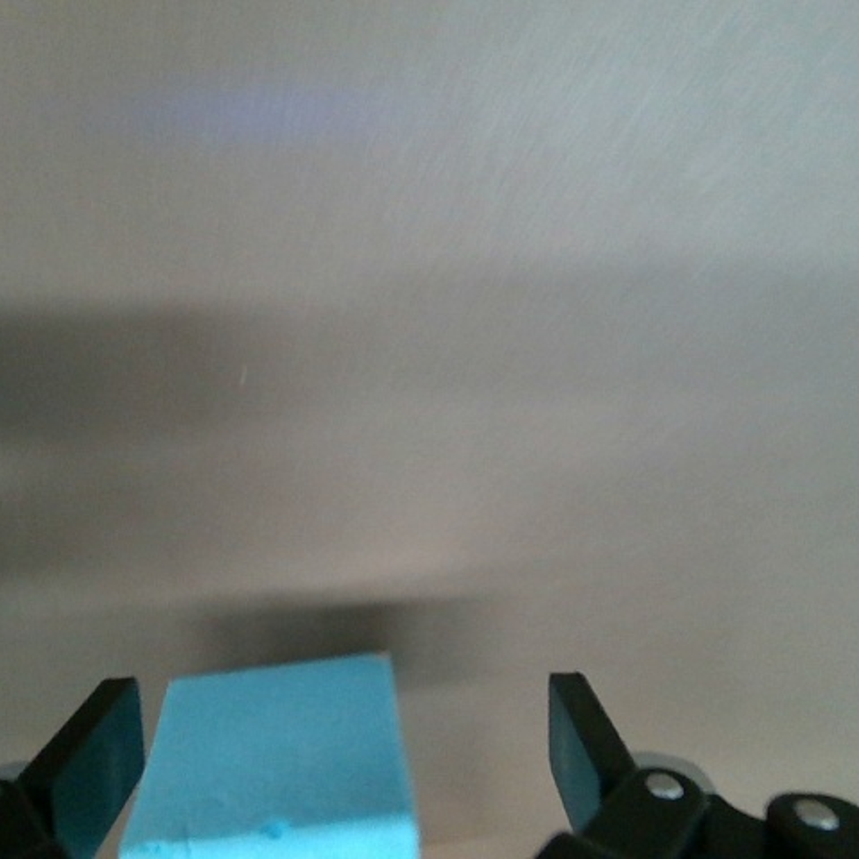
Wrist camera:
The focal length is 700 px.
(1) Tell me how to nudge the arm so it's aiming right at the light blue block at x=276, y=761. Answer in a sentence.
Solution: Lining the jaws up with the light blue block at x=276, y=761 requires a translation of 1.4 cm to the left and 0.8 cm down.
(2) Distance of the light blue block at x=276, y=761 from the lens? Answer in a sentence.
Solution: The camera sees the light blue block at x=276, y=761 at a depth of 14.6 cm.
